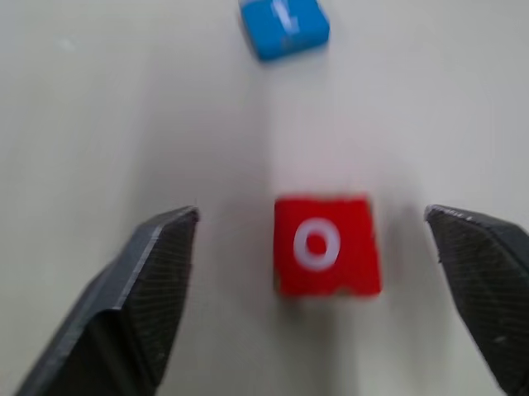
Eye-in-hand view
the red block located at (326, 256)_width: 3 cm.
the blue block located at (283, 28) compared to the red block located at (326, 256), nearer: The red block.
